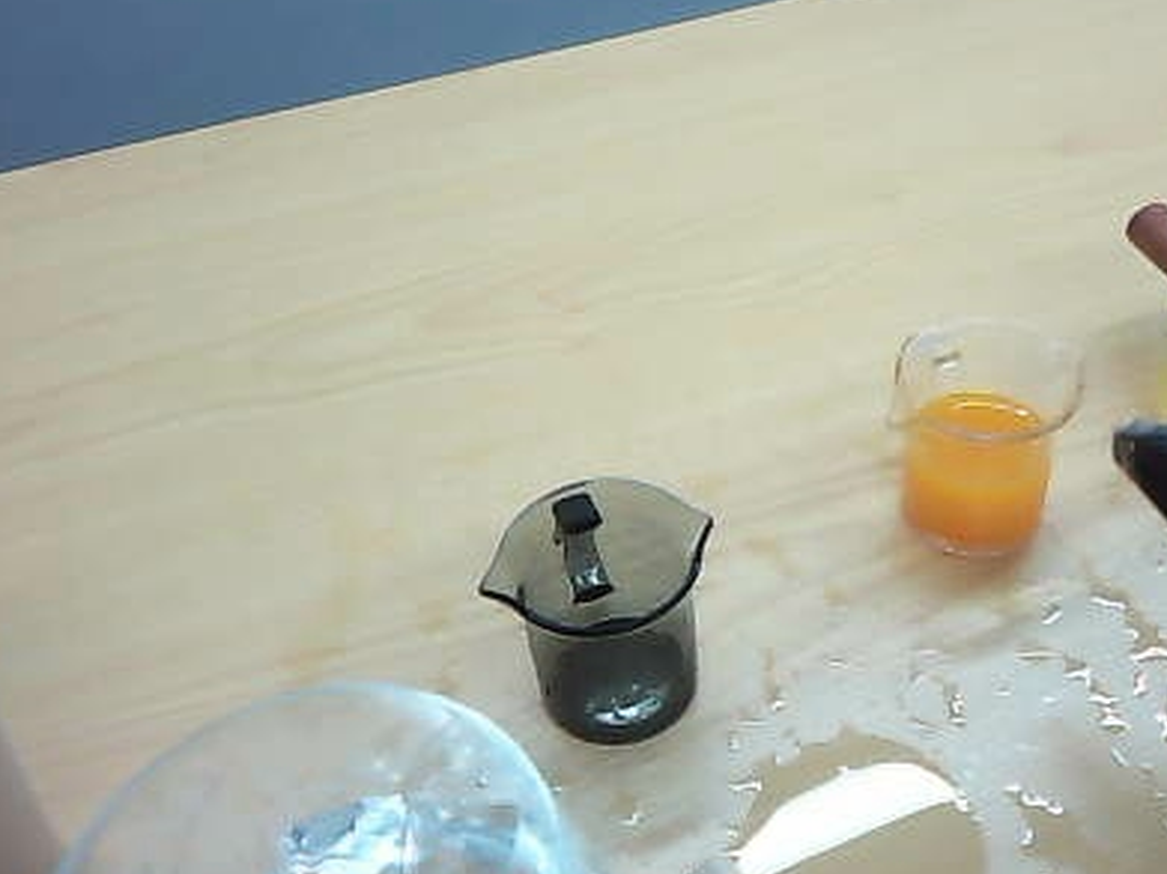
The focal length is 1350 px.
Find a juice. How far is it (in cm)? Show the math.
Location: (977, 463)
Edges: (904, 467), (1050, 478)
Size in the image = sqrt((1050 - 904)^2 + (478 - 467)^2) = 146 px
Actual size ≈ 4.8 cm
Distance = focal length * actual size / size in the image = 1350 * 4.8 / 146 = 44.4 cm
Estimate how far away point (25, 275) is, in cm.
59.0
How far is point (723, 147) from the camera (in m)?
0.65
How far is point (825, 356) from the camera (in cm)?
53.8
